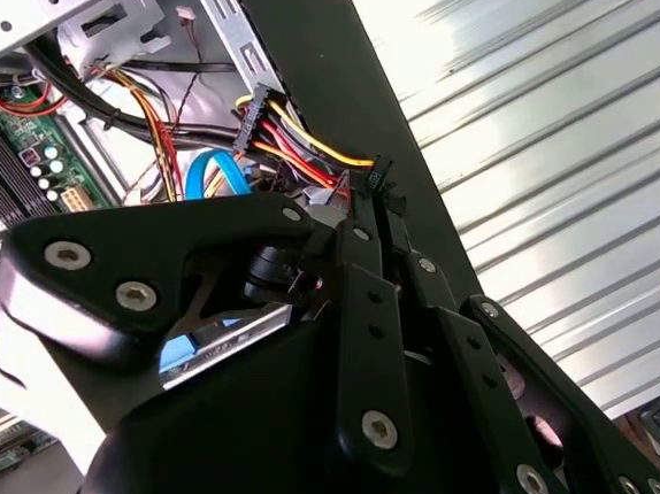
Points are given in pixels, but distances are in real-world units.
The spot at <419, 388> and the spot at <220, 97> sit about 30.2 centimetres from each other.
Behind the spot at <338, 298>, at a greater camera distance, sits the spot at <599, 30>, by 25.3 centimetres.
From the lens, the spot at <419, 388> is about 8.5 centimetres away.
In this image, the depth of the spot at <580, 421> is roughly 9.1 centimetres.
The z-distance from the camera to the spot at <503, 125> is 36.1 centimetres.
